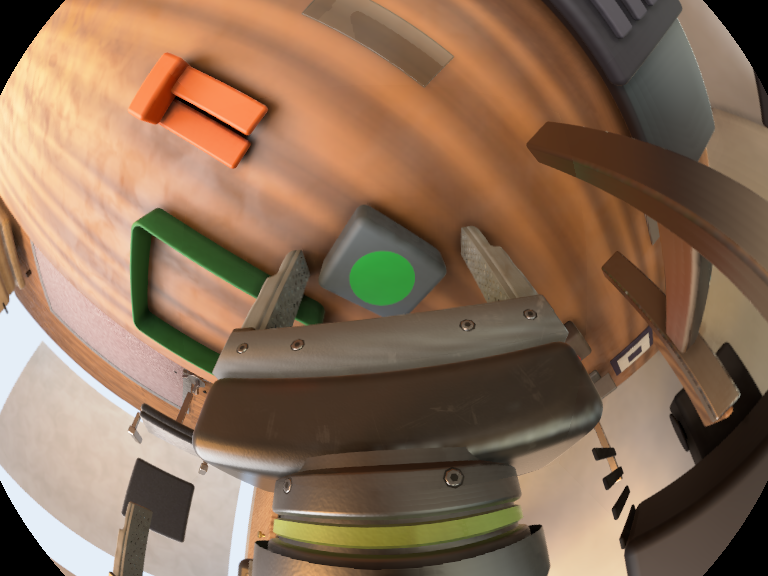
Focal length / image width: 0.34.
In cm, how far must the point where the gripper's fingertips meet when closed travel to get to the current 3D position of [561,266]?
14.3

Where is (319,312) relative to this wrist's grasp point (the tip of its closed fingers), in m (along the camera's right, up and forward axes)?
(-0.045, -0.041, 0.017)

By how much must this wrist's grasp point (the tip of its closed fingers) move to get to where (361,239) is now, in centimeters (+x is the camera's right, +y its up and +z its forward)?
(-1.0, 0.0, -3.5)

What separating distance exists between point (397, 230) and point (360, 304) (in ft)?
0.16

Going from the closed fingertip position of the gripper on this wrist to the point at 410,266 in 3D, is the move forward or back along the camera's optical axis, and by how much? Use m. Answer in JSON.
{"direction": "back", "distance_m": 0.025}

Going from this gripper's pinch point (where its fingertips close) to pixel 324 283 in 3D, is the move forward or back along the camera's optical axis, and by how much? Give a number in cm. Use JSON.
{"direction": "back", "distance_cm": 2.0}

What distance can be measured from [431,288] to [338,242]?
0.191ft

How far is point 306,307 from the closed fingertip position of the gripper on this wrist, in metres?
0.07

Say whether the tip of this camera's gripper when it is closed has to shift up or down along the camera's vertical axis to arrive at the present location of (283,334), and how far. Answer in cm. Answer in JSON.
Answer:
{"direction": "down", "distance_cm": 3.9}

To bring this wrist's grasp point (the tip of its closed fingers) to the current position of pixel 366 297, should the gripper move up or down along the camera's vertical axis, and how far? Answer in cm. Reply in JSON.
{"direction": "down", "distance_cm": 2.9}

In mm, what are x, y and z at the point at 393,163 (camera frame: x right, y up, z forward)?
(5, 68, 130)

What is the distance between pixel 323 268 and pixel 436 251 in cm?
6.7

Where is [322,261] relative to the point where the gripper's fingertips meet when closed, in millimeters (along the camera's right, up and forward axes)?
(-39, -6, 3)

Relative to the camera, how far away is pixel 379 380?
0.06m

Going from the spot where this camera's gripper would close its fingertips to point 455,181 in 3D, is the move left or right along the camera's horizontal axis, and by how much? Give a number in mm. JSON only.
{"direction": "right", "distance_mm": 42}

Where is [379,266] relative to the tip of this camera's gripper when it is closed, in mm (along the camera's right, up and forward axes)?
(-1, -12, -26)

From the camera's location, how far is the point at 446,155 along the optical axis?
12.7 centimetres

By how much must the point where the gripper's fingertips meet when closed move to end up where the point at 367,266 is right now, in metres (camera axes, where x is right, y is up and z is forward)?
(-0.008, -0.012, -0.026)

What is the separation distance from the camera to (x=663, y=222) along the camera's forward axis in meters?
0.04

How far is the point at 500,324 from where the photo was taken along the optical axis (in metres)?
0.07
